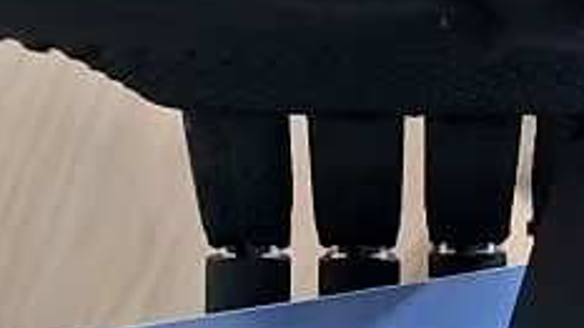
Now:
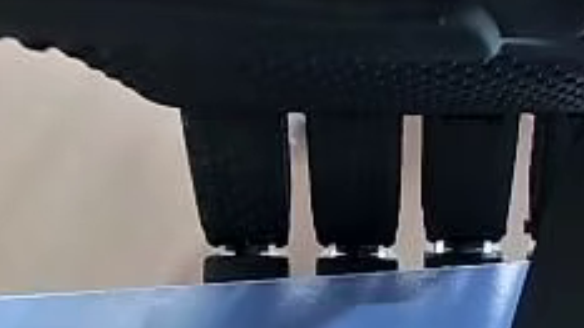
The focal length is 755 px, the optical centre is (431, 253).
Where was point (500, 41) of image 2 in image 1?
on the gripper
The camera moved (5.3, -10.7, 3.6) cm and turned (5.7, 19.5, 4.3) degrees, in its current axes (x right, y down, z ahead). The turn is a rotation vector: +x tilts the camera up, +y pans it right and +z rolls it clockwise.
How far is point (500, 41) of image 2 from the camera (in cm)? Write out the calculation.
Same point in image 1: it moves with the camera, so can't triangulate
Depth by eye ≈ 7.0 cm
